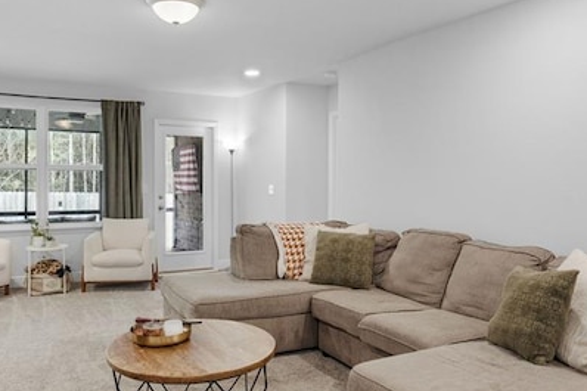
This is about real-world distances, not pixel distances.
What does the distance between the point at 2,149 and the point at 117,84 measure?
62.7 inches

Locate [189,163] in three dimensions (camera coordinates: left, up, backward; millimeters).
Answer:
(1481, 460, -7200)

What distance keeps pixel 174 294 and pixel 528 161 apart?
263 centimetres

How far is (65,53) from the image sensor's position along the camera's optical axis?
4789 millimetres

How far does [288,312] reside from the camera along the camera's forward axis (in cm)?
370

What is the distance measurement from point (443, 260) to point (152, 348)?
6.71ft

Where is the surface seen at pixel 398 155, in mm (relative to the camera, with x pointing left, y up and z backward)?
(-883, 339, -4450)

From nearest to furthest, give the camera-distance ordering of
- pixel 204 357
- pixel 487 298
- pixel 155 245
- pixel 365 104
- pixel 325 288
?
1. pixel 204 357
2. pixel 487 298
3. pixel 325 288
4. pixel 365 104
5. pixel 155 245

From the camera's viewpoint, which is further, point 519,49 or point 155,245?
point 155,245

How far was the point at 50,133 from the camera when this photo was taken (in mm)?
6214

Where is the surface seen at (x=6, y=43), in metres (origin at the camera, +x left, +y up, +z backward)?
(2.54, 1.35, -4.37)

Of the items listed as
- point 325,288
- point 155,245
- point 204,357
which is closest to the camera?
point 204,357

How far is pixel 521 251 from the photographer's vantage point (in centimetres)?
314

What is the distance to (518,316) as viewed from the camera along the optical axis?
246 centimetres

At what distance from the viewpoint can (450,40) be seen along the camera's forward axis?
13.1ft

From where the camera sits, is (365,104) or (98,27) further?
(365,104)

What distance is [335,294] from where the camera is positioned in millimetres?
3734

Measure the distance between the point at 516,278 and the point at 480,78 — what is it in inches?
67.4

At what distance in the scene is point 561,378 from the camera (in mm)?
2204

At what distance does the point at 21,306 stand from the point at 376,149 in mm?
3822

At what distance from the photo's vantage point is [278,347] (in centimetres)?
365

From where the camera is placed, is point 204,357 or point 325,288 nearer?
point 204,357

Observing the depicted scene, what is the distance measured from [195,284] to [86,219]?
3.27m
